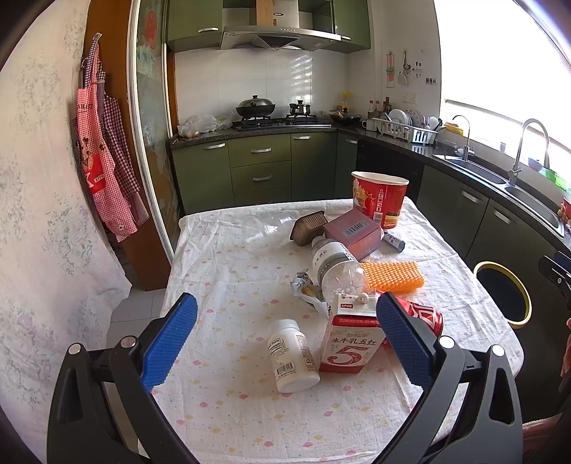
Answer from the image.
Q1. i need the depth for the spot at pixel <230, 92>
A1. 1.564 m

Q2. Compute the depth of the spot at pixel <301, 296> in camera coordinates.
A2. 0.293 m

Q3. Of the two, the spot at pixel <390, 109> and the spot at pixel <263, 380>, which one is farther back?
A3. the spot at pixel <390, 109>

Q4. How far is the spot at pixel <237, 286> from where the picture was taken?
A4. 0.341 m

Q5. Compare the spot at pixel <385, 393> with the spot at pixel <268, 283>: which one is closer to the camera?
A5. the spot at pixel <385, 393>

Q6. If you measured straight from the spot at pixel <301, 296> to the spot at pixel <230, 92> with a ruler, what would you get?
A6. 1.895 m

Q7. How much distance lies between the spot at pixel <237, 286> and the spot at pixel <390, 109>, point to point?
A7. 1.872 m

Q8. How far is the spot at pixel <268, 283> to the spot at pixel <385, 393>?
A8. 0.240 m

